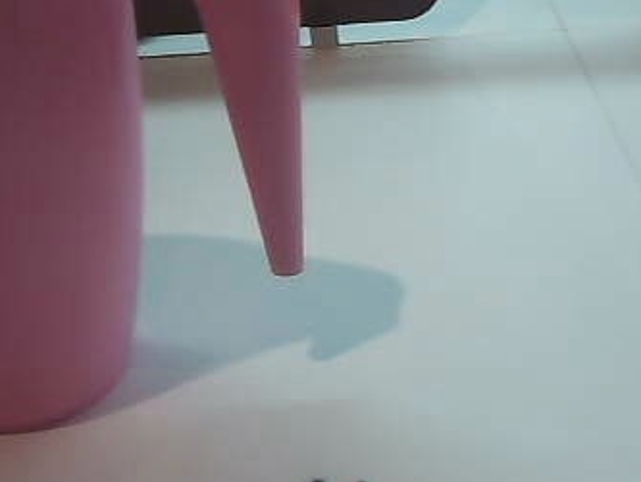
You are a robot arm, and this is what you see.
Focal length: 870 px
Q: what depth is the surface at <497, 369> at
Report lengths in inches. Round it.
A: I'd say 14 in.
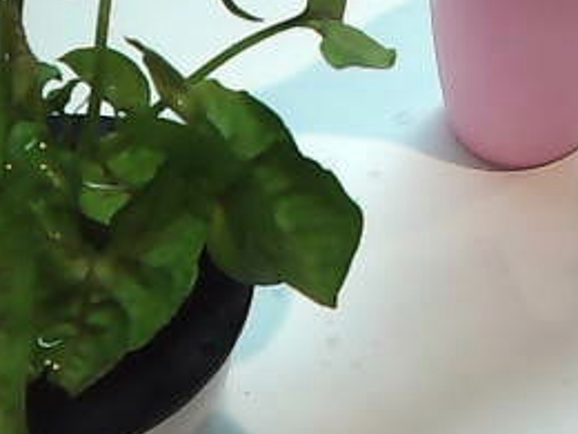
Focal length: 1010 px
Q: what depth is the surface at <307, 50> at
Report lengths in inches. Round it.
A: I'd say 23 in.
